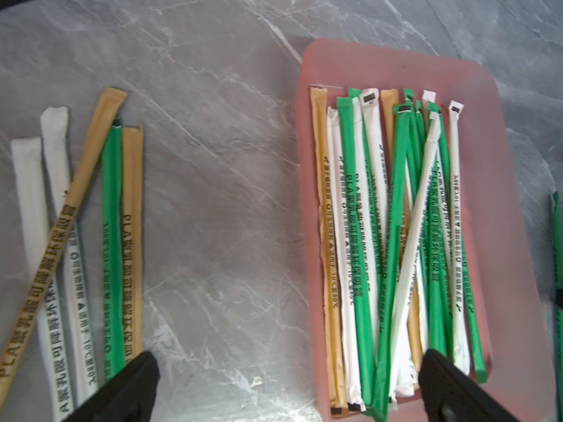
Is the gripper currently to the right of the white straw at pixel x=26, y=148, so that it must move left? (yes/no) -> Yes.
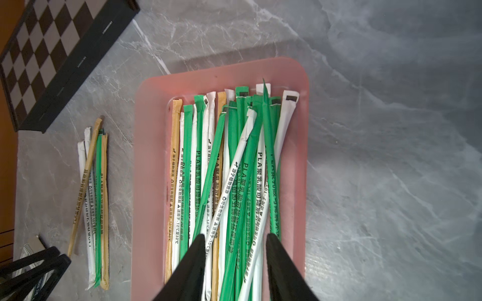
Is the gripper currently to the right of the black-and-grey chequered board at pixel x=57, y=22, so that it must move left? (yes/no) -> Yes.
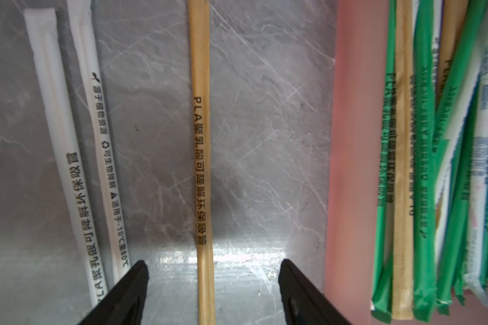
Is the gripper currently to the right of the tan paper-wrapped straw at pixel x=403, y=214, so that it must move left? (yes/no) -> No.
